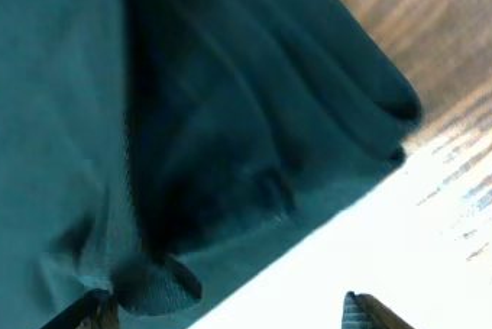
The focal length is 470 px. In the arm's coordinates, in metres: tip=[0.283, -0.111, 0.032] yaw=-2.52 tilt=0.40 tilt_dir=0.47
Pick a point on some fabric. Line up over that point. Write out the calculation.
Fabric: pixel (91, 100)
Where the gripper would land: (288, 215)
Gap right in the picture ≈ -0.064 m
Gap up in the picture ≈ 0.025 m
Picture right, in the arm's axes = (cos(yaw), sin(yaw)) = (cos(-2.52), sin(-2.52)) = (-0.813, -0.582)
Picture up, in the arm's axes = (-sin(yaw), cos(yaw)) = (0.582, -0.813)
Move = gap right × picture right + gap up × picture up = -0.064 × (-0.813, -0.582) + 0.025 × (0.582, -0.813) = (0.067, 0.017) m
Target = tip + move = (0.283, -0.111) + (0.067, 0.017) = (0.350, -0.094) m
Length of the move = √(0.067² + 0.017²) = 0.069 m
Already lined up (within 0.02 m)? 0.069 ≥ 0.02, so no
